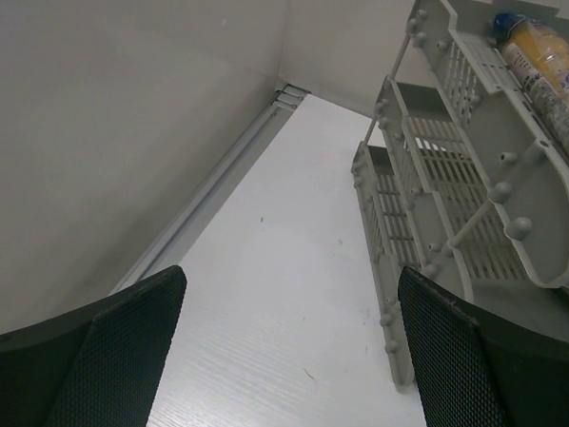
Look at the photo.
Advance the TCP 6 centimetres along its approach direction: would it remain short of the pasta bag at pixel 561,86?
yes
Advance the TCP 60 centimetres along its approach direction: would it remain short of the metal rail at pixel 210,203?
no
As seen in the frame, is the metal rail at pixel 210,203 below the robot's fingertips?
No.
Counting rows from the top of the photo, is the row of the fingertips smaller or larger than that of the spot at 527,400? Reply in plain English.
The row number is smaller for the fingertips.
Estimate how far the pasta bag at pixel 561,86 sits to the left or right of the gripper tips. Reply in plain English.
I need to move sideways to line up with the pasta bag at pixel 561,86, and the move is 147 millimetres right.
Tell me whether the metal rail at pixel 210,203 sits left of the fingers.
yes
